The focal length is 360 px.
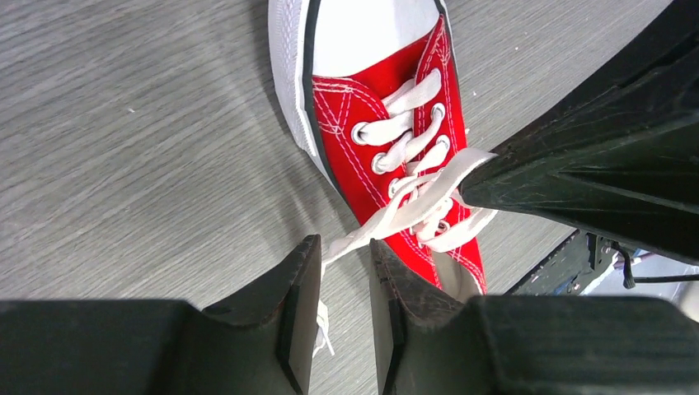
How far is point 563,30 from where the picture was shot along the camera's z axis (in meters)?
0.26

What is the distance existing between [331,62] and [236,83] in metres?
0.05

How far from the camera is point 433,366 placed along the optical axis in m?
0.05

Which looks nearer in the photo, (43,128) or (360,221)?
(43,128)

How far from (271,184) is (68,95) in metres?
0.09

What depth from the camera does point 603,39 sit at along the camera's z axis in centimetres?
28.8

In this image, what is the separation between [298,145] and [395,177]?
48 millimetres

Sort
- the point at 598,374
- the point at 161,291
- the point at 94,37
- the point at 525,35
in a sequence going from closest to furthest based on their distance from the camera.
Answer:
the point at 598,374 < the point at 94,37 < the point at 161,291 < the point at 525,35

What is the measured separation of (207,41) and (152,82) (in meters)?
0.03

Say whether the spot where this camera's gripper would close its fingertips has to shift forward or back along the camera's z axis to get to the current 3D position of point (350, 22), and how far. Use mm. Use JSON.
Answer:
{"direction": "back", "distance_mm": 21}

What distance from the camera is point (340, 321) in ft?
0.81

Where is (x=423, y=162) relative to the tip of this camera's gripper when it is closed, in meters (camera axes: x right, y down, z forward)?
(0.038, -0.035, 0.020)

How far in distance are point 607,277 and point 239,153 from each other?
518mm

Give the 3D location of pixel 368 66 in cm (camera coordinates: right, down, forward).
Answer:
(0.8, -5.1, 13.9)

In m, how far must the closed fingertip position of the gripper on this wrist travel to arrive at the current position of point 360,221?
0.03

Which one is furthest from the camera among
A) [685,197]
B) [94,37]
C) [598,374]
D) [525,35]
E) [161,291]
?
[525,35]

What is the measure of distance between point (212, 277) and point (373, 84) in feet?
0.42

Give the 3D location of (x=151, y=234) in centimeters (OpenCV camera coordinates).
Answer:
(-9.1, 1.7, 16.2)

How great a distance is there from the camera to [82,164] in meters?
0.14

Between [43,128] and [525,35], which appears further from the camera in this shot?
[525,35]

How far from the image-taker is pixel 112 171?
0.479ft

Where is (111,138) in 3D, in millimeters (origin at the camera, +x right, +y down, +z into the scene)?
(-96, -24, 142)

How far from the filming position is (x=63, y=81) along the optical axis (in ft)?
0.42

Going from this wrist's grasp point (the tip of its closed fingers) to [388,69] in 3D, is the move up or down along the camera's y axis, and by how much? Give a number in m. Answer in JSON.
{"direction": "up", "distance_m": 0.071}

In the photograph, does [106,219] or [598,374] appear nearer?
[598,374]

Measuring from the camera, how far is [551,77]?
0.27 m

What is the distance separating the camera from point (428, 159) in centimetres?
17.0
